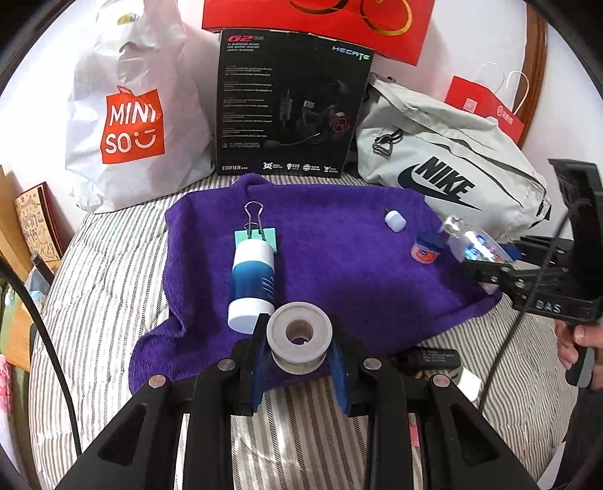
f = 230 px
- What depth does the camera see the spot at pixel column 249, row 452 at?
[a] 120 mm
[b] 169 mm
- [a] 120 mm
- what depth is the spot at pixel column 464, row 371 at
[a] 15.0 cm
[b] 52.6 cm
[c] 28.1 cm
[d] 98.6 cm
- [a] 15.0 cm
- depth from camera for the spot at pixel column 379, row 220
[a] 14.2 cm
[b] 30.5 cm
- [b] 30.5 cm
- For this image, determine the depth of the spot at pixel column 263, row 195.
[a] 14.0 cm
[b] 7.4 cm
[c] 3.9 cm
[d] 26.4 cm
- [d] 26.4 cm
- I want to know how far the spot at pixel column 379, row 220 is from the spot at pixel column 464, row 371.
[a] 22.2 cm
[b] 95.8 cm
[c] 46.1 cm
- [a] 22.2 cm
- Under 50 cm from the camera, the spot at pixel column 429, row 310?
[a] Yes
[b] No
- [a] Yes
